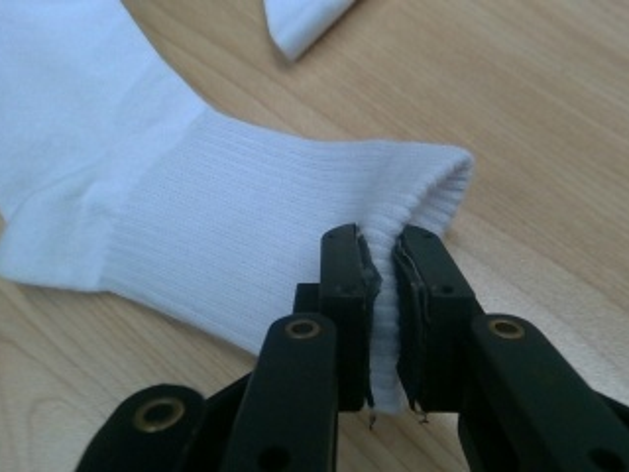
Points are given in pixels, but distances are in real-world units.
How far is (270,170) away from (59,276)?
0.070 meters

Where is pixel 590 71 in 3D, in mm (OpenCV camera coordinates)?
(96, -57, 142)

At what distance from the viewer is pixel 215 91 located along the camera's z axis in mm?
170

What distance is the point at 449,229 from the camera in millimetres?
130

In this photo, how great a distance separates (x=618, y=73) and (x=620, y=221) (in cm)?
5.6

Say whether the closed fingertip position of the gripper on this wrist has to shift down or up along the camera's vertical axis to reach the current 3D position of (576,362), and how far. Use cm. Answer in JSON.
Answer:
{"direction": "down", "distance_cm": 2.8}

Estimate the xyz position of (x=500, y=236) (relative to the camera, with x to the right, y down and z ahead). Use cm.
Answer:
(5.7, 0.0, 12.7)

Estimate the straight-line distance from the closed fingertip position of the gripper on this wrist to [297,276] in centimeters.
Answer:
2.1

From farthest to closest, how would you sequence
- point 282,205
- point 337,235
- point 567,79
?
point 567,79, point 282,205, point 337,235

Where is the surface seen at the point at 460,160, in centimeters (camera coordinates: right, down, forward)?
(3.6, -1.9, 10.3)

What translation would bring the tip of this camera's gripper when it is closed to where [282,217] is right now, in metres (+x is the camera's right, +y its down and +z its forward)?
(-0.024, -0.011, 0.005)

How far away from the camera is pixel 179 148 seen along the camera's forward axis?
0.148 m

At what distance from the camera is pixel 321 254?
0.089 meters

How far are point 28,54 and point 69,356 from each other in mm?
130

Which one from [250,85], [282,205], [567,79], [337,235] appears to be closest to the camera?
[337,235]

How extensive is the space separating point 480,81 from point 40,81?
172mm

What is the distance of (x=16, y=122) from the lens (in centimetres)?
17.2

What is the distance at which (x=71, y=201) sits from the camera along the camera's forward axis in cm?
14.1

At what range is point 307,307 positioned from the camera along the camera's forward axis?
0.081 meters

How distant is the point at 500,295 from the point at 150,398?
98 millimetres

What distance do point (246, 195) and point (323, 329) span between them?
0.064 m

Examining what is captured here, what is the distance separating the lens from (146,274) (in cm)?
12.1

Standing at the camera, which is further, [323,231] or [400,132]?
[400,132]

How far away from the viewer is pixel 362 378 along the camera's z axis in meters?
0.075

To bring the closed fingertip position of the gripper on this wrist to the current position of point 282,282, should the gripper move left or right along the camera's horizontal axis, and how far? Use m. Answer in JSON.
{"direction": "left", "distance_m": 0.023}

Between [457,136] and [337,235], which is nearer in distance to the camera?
[337,235]

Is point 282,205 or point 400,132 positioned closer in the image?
point 282,205
